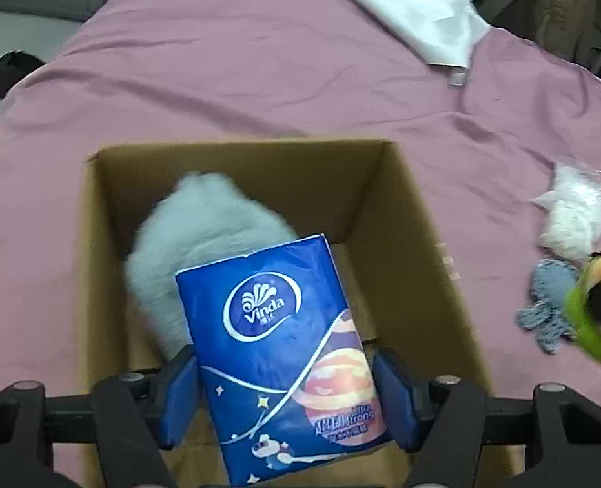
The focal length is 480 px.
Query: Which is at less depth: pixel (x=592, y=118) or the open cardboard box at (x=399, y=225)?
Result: open cardboard box at (x=399, y=225)
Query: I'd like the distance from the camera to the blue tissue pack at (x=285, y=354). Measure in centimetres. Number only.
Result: 13.7
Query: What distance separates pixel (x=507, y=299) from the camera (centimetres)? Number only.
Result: 32.2
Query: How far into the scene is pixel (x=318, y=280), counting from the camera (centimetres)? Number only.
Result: 14.7
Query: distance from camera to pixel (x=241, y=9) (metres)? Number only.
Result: 0.480
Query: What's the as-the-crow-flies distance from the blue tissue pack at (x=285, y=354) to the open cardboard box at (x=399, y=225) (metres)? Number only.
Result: 0.131
